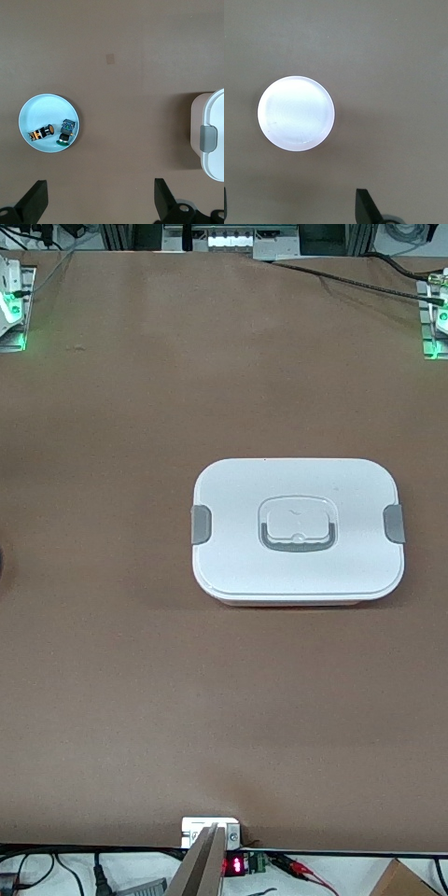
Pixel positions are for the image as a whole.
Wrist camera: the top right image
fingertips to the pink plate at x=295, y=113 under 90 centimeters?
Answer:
Yes.
